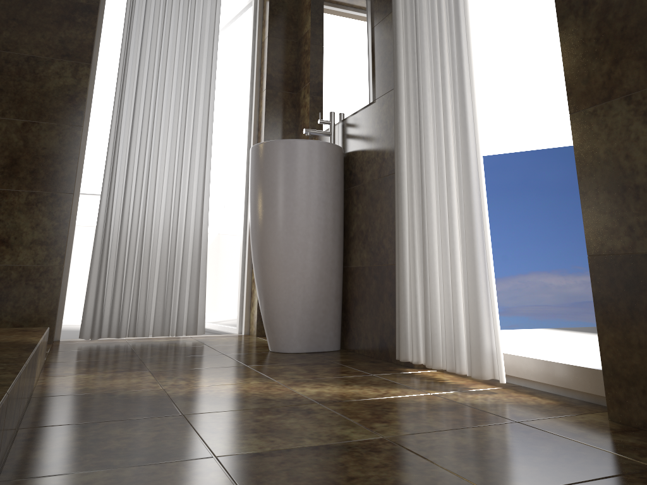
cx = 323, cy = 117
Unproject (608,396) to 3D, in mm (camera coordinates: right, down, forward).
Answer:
(639, 627, 1225)

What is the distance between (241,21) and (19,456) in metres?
3.24

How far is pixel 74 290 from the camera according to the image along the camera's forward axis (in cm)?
484

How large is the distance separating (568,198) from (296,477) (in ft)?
51.3

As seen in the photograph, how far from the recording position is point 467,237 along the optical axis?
165 centimetres

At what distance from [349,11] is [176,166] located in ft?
4.17

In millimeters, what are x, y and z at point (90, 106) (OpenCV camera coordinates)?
(-1313, -59, 3071)

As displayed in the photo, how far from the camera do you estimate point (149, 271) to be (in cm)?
282

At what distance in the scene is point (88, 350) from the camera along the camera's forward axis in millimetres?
2363

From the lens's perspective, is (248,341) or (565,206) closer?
(248,341)

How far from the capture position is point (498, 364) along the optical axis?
151 centimetres

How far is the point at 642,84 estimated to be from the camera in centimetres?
124

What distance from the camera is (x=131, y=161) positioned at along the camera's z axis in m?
2.89

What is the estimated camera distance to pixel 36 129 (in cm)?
280

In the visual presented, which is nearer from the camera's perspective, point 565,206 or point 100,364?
point 100,364

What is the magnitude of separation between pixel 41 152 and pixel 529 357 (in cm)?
242

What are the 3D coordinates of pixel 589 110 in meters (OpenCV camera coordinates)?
(0.66, -0.02, 1.36)

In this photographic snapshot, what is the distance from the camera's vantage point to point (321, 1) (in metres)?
3.21

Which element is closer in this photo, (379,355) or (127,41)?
(379,355)

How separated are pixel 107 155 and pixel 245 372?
151cm

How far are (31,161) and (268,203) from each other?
1292mm

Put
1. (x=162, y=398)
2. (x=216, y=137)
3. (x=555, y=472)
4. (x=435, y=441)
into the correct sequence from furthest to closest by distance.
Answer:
(x=216, y=137) → (x=162, y=398) → (x=435, y=441) → (x=555, y=472)

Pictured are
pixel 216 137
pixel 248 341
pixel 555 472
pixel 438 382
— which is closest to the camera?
pixel 555 472
